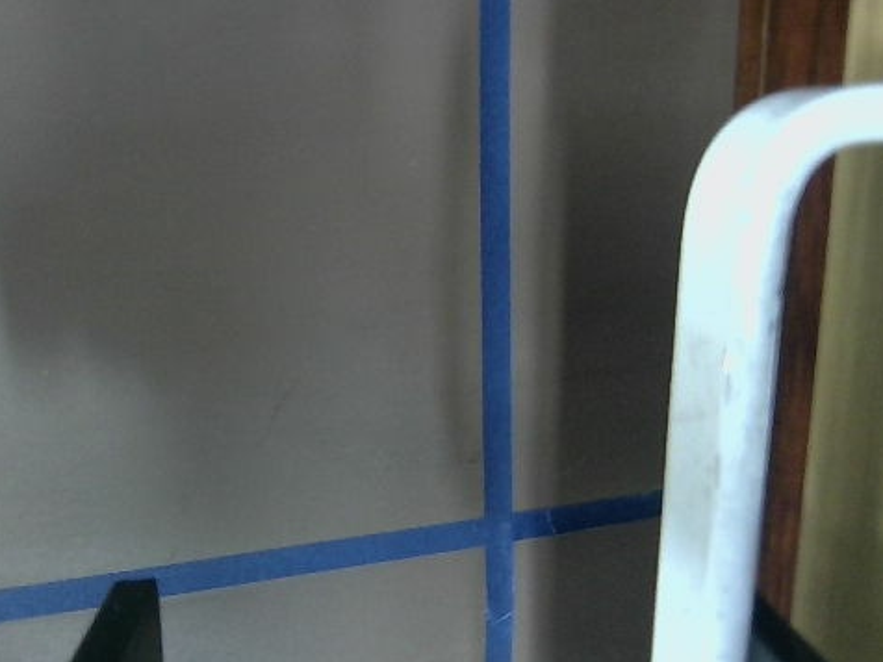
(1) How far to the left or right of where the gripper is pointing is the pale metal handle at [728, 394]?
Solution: Something like 4.7 centimeters to the right.
